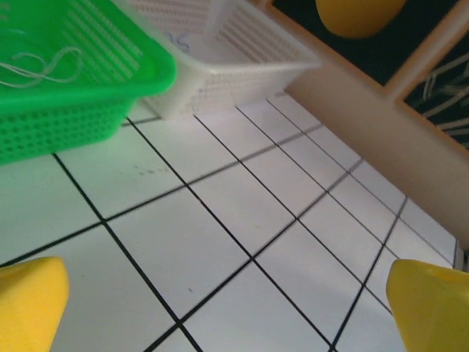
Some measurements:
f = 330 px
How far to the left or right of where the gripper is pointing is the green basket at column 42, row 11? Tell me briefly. It's 0.216 metres to the left.
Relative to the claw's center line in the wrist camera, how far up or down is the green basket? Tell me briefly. Move 0.058 metres up.
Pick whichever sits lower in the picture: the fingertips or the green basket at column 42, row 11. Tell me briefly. In the picture, the fingertips appear lower than the green basket at column 42, row 11.
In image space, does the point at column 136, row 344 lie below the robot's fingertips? Yes.
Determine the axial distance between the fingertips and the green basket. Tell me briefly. 0.345 metres along the approach axis.
